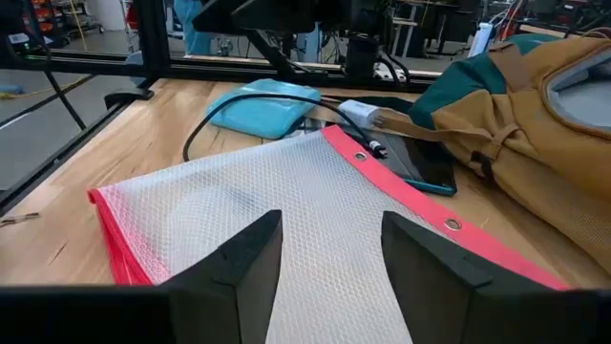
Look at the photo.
What distance separates the point at 504,231 from the camera, in mm?
The camera's distance to the point at 504,231 comes out to 259mm.
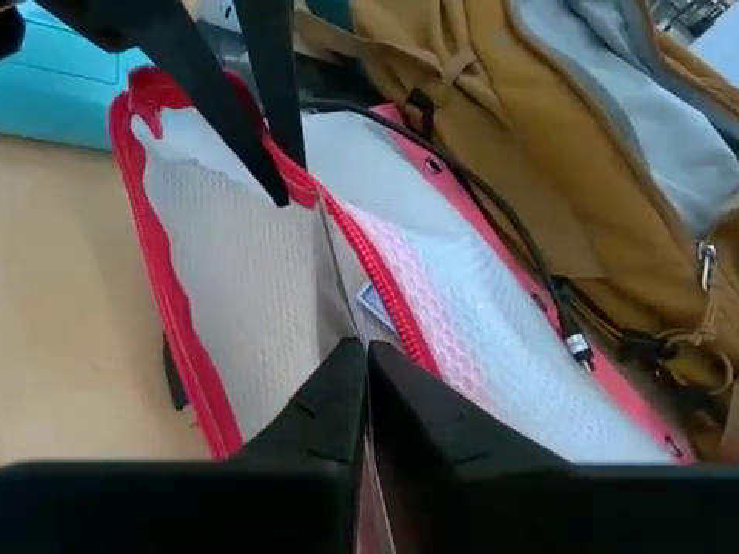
What distance separates the point at 20,113 from the camera, in mm?
The camera's distance to the point at 20,113 comes out to 181mm.
